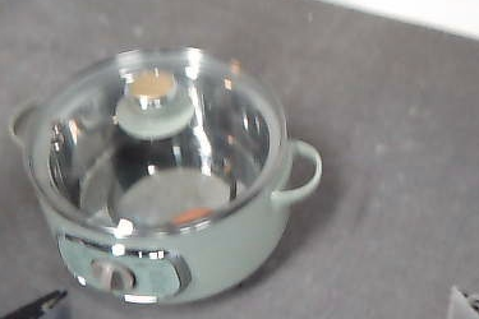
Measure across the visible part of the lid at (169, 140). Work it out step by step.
Actual size ≈ 23.6 cm
Edges: (27, 153), (285, 130)
Size in the image = √((285 − 27)² + (153 − 130)²) = 259 px
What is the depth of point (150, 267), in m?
0.486
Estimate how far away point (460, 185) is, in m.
0.668
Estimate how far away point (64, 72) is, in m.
0.790
